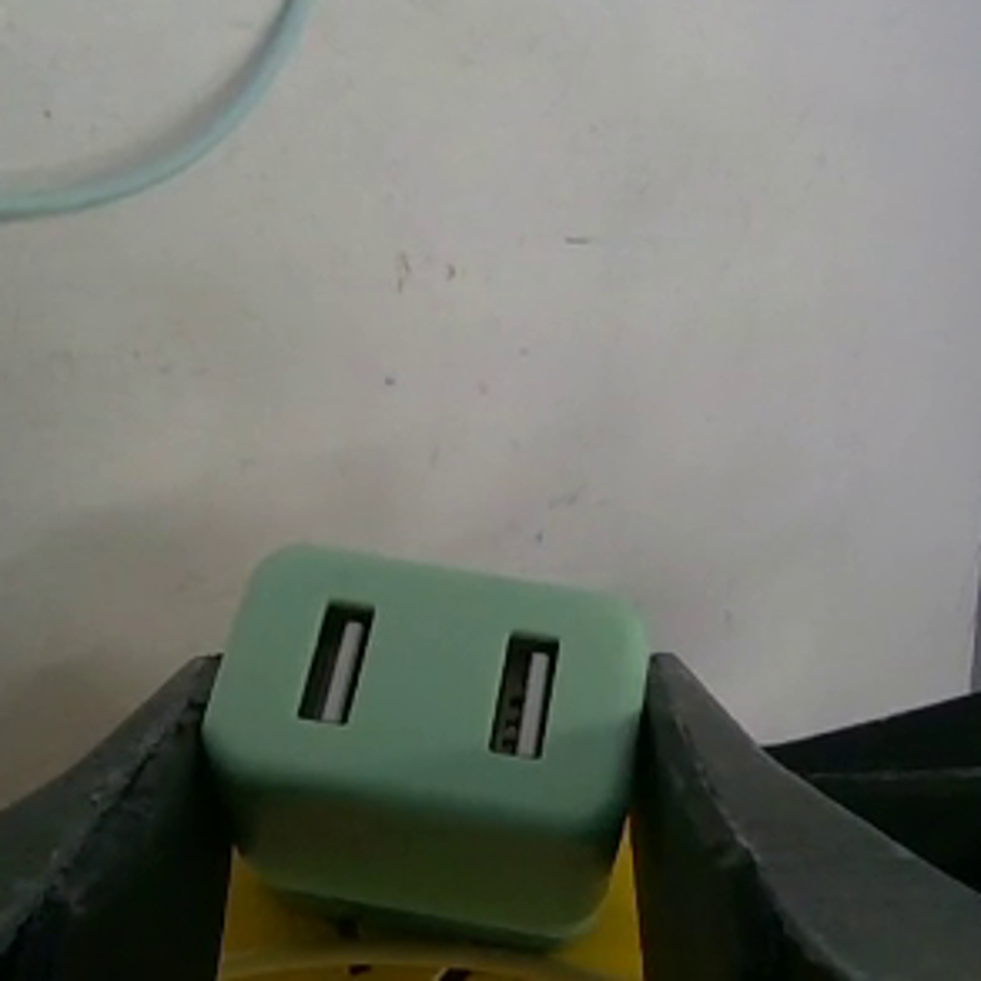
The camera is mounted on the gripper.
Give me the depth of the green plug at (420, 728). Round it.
~5 inches
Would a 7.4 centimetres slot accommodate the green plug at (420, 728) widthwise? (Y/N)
Y
